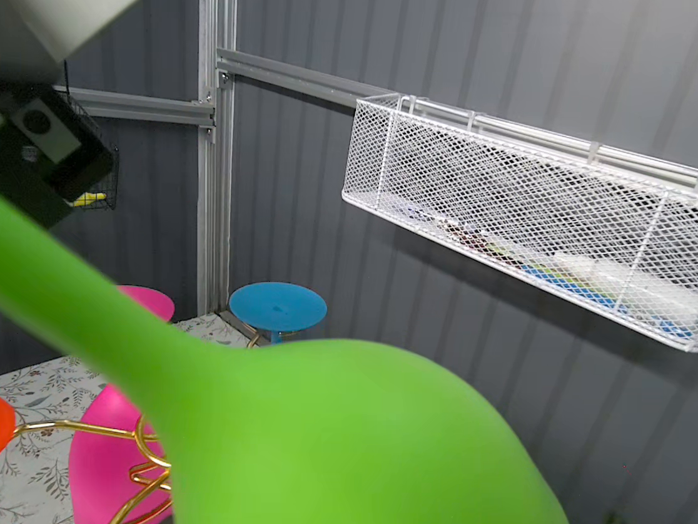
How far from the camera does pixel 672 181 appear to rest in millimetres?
368

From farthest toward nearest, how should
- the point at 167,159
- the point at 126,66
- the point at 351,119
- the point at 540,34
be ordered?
1. the point at 167,159
2. the point at 126,66
3. the point at 351,119
4. the point at 540,34

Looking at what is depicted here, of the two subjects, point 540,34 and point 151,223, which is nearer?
point 540,34

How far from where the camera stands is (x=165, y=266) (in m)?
0.89

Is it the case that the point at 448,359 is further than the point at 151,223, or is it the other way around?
the point at 151,223

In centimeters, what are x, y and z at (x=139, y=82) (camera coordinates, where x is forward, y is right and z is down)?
(76.2, -33.3, -26.8)

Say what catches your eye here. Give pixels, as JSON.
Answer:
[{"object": "matte lime-green wine glass", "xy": [374, 504]}]

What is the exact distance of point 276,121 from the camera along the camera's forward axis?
0.77 metres

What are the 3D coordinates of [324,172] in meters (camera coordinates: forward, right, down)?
(0.711, -0.035, -0.133)

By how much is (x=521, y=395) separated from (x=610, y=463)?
12.7cm

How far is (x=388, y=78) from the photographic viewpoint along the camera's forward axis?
599 mm

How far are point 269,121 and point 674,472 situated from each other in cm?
76.3

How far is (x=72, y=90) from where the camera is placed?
684 millimetres

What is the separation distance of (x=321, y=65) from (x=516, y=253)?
438 mm

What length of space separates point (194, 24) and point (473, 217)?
61.7 cm

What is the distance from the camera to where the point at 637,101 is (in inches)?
15.54

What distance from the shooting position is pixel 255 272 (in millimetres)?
893

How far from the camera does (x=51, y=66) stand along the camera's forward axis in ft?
0.35
